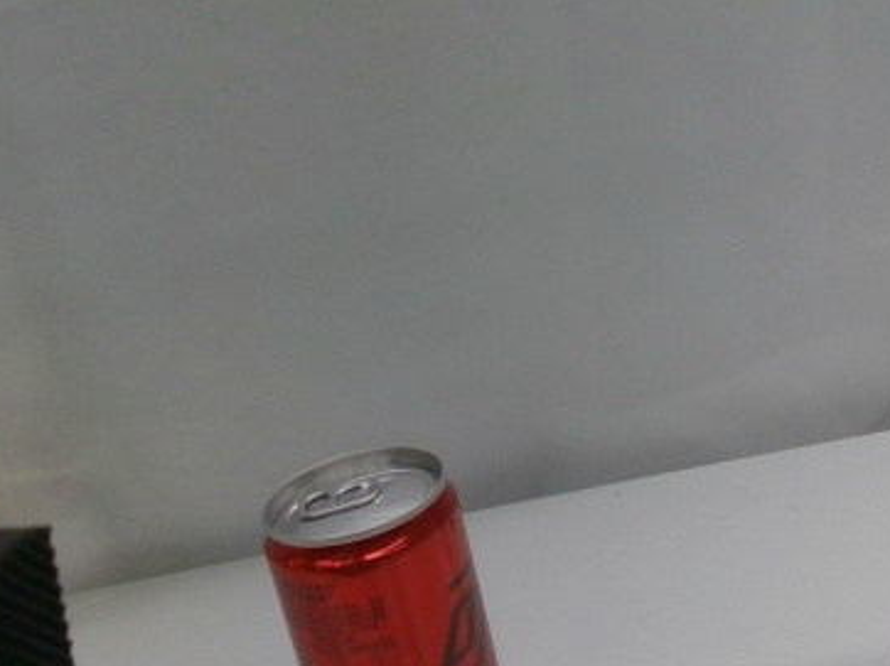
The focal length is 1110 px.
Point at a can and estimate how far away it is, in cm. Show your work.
Location: (387, 600)
Opposite edges: (290, 635), (481, 587)
Size in pixels = sqrt((481 - 290)^2 + (635 - 587)^2) = 197 px
Physical size: about 5.5 cm
Depth = focal length * physical size / size in pixels = 1110 * 5.5 / 197 = 31.0 cm
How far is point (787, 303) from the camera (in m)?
0.619
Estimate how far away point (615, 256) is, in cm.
60.3
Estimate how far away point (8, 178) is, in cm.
57.0
